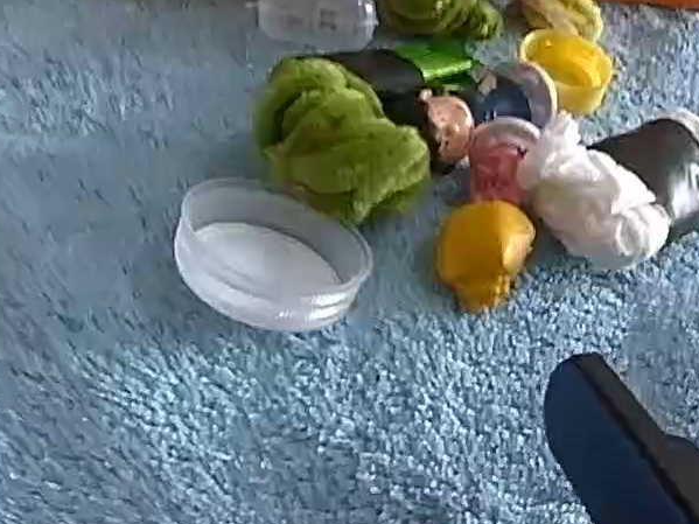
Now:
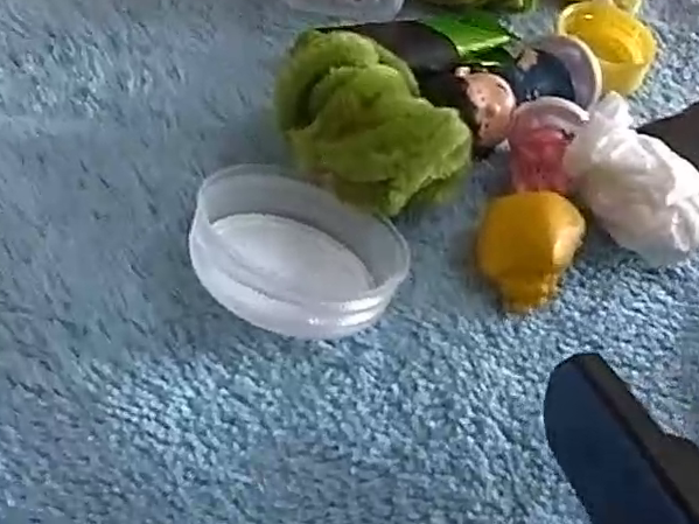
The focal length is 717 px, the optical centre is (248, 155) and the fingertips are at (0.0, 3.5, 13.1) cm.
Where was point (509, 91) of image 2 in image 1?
[468, 113]
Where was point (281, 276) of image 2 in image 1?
[257, 276]
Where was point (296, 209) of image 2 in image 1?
[272, 219]
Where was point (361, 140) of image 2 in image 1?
[328, 156]
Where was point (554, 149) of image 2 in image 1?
[509, 165]
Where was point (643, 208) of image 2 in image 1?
[589, 217]
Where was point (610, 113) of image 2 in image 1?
[559, 132]
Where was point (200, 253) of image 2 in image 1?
[184, 257]
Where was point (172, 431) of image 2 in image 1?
[157, 413]
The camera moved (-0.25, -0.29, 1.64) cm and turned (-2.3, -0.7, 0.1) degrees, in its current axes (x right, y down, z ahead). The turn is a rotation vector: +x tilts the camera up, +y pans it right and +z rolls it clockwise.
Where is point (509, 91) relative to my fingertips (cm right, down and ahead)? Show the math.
In image 1: (468, 113)
Lens distortion: too large to triangulate
Depth by eye ≈ 15.9 cm
Right of the camera ≈ 6.1 cm
Down from the camera ≈ -1.5 cm
From the fingertips = (right, down, depth) - fingertips = (6.1, -1.5, 15.9) - (0.0, 3.5, 13.1) = (6.1, -5.0, 2.8) cm
Between the fingers? no
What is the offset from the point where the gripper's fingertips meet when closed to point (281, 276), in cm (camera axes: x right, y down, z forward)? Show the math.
In image 1: (257, 276)
Lens distortion: small
Without the rotation = (257, 276) rotated by (2.3, 0.7, -0.1) degrees = (266, 247)
Shift in y = 247 - 276 = -29 px
Pixels from centre = 247 - 155 = 92 px
Depth = (focal length * move down - pixels from centre * move ahead) / shift = (717 * (-0.29) - 92 * 1.64) / (-29) = (-207.93 - 150.88) / (-29) = -358.81 / (-29) = 12.4 cm
Right of the camera = (x - centre x) * depth / focal length = (281 - 248) * 12.4 / 717 = 0.6 cm
Down from the camera = (y - centre y) * depth / focal length = (276 - 155) * 12.4 / 717 = 2.1 cm
From the fingertips = (right, down, depth) - fingertips = (0.6, 2.1, 12.4) - (0.0, 3.5, 13.1) = (0.6, -1.4, -0.7) cm
Between the fingers? maybe
